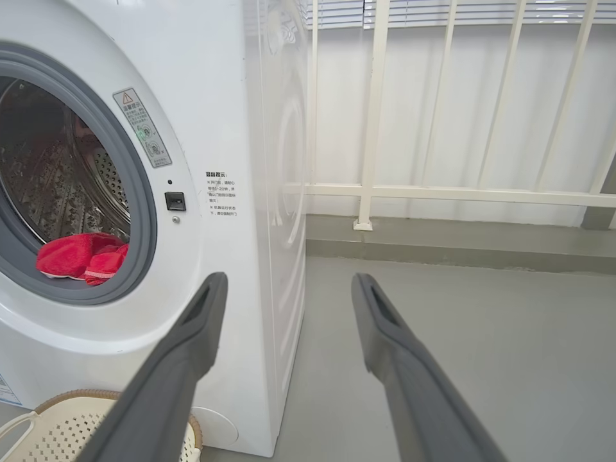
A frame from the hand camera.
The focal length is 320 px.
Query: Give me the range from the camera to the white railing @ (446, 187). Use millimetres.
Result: 1307 millimetres
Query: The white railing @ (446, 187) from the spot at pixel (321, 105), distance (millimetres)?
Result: 588 millimetres
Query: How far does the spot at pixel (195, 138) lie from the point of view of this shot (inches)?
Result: 12.0 inches
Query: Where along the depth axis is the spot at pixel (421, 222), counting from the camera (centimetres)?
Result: 139.9 centimetres
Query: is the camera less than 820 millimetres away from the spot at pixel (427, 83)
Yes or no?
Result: no
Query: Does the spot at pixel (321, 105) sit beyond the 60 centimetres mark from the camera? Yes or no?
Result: yes
